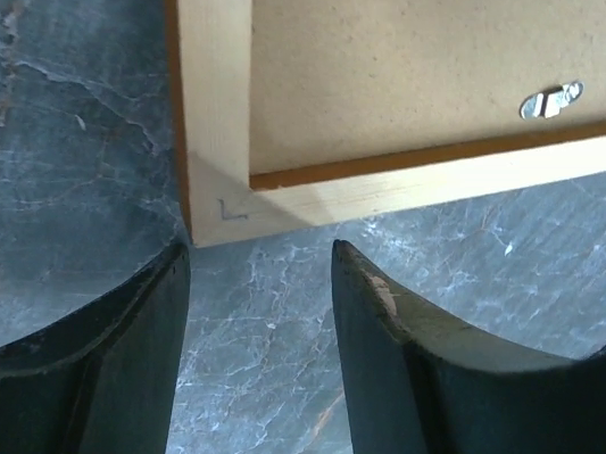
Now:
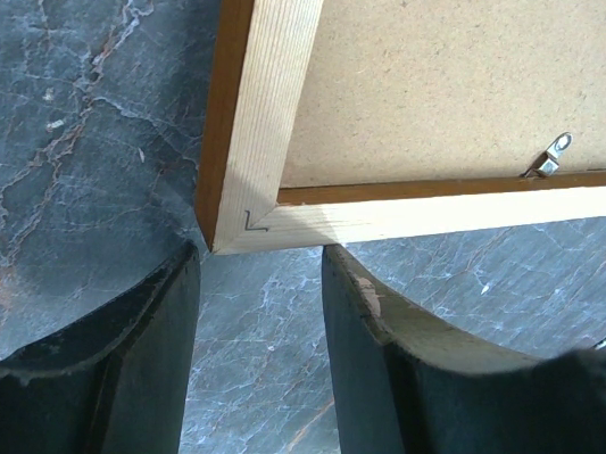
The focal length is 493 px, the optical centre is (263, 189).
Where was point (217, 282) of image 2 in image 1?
[196, 257]
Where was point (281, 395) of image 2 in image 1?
[293, 376]
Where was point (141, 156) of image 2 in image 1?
[81, 123]
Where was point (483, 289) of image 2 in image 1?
[507, 249]
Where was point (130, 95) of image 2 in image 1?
[53, 56]
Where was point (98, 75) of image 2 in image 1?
[13, 37]
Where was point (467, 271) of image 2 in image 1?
[483, 230]
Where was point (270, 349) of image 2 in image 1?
[270, 327]
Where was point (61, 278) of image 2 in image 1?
[25, 261]
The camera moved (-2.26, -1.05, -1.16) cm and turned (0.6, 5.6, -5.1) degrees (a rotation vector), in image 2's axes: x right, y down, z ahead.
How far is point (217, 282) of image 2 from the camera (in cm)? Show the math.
Same point in image 1: (196, 257)
Lens distortion: small
Corrected for the turn = (196, 257) rotated by (-0.6, -5.6, 5.1) degrees = (140, 255)
Parallax in x = 140 - 217 = -77 px
Pixels from centre = 140 - 263 = -123 px
Depth = (focal length × move right - pixels from centre × move ahead) / parallax = (493 × (-2.26) - (-123) × (-1.16)) / (-77) = (-1114.18 - 142.68) / (-77) = -1256.86 / (-77) = 16.3 cm
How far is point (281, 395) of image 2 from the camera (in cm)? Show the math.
Same point in image 1: (293, 376)
Lens distortion: small
Corrected for the turn = (293, 376) rotated by (-0.6, -5.6, 5.1) degrees = (228, 382)
Parallax in x = 228 - 281 = -53 px
Pixels from centre = 228 - 263 = -35 px
Depth = (focal length × move right - pixels from centre × move ahead) / parallax = (493 × (-2.26) - (-35) × (-1.16)) / (-53) = (-1114.18 - 40.6) / (-53) = -1154.78 / (-53) = 21.8 cm
